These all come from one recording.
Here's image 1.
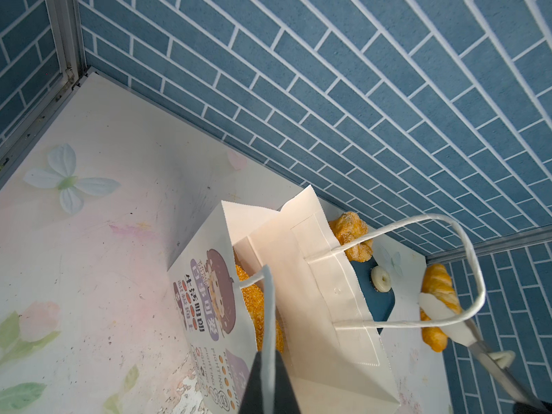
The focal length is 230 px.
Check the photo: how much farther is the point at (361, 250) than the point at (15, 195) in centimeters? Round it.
22 cm, approximately.
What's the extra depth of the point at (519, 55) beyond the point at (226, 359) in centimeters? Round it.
My estimate is 18 cm.
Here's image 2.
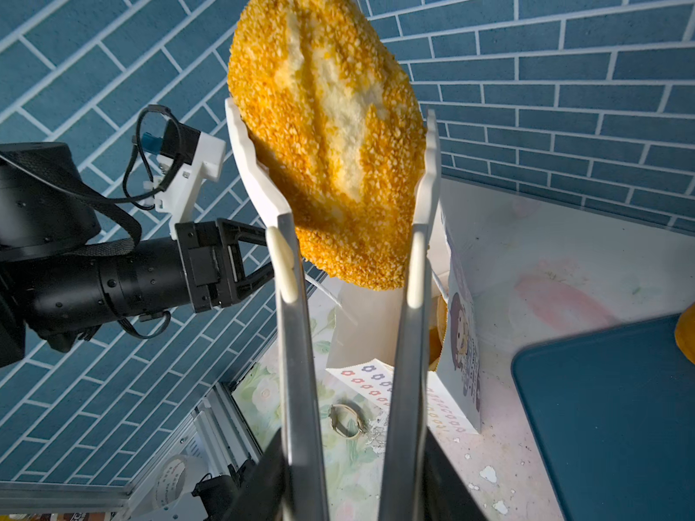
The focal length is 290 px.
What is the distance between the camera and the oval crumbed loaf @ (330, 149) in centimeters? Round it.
It's about 13 cm away.
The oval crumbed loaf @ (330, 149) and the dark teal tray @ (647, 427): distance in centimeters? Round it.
It's about 50 cm.
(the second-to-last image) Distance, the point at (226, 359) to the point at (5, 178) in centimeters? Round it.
Around 41 cm.
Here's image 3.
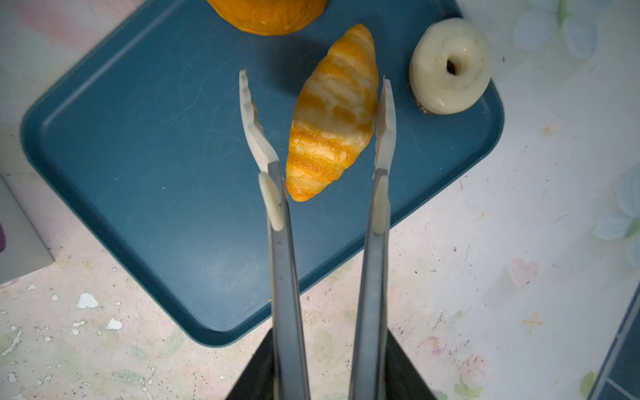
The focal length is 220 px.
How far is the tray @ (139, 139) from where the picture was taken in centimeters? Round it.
Its depth is about 21 cm.
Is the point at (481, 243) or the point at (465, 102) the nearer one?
Pretty sure it's the point at (465, 102).
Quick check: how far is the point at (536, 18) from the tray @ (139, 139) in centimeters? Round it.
Best guess: 39 cm.
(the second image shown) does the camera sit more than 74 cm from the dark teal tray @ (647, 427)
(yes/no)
no
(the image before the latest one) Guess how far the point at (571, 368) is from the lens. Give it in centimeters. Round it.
Approximately 42 cm.
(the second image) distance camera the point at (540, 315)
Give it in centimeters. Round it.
The camera is 49 cm from the point at (540, 315).
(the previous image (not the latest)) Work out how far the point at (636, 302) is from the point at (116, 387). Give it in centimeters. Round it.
~92 cm
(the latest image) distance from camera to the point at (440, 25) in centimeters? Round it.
The camera is 18 cm from the point at (440, 25).
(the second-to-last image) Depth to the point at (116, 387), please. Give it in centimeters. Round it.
57 cm.
